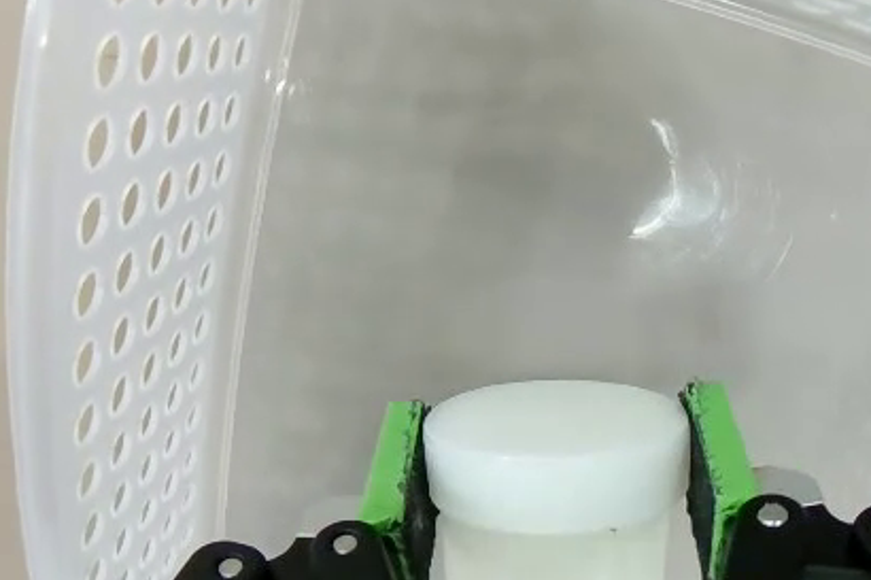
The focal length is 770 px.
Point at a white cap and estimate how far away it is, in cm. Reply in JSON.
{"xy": [527, 457], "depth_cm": 13.0}
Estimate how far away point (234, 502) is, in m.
0.185
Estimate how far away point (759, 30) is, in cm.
15.8
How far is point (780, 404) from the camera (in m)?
0.180
